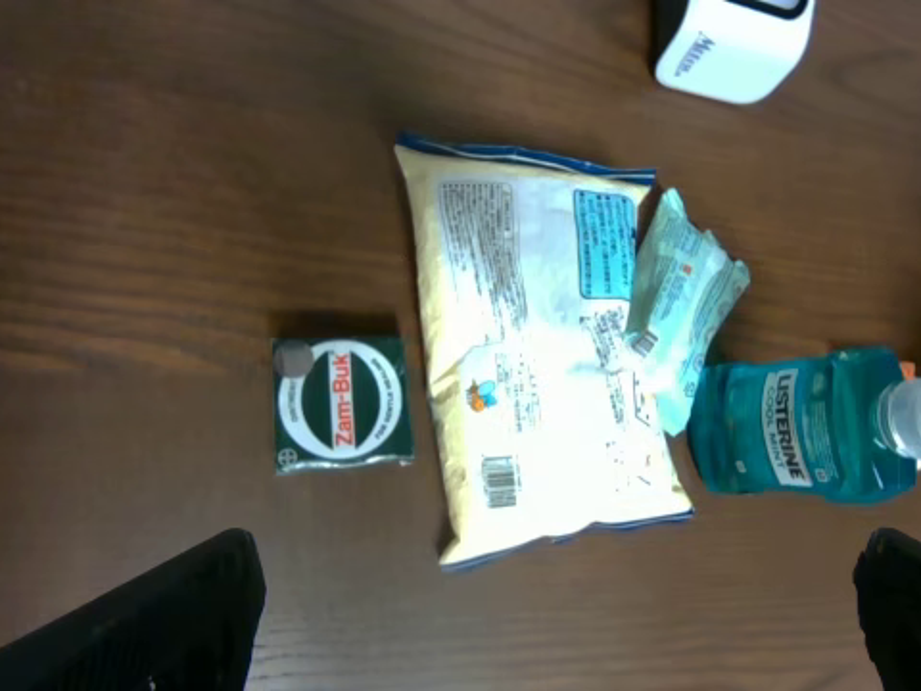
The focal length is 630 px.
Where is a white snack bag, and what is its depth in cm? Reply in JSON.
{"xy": [545, 421], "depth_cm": 30.7}
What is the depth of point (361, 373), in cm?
29.7
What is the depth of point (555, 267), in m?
0.292
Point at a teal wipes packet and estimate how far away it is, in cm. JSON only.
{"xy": [691, 281], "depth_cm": 36.0}
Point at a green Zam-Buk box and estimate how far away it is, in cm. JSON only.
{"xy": [338, 375], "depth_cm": 29.2}
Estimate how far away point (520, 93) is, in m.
0.379
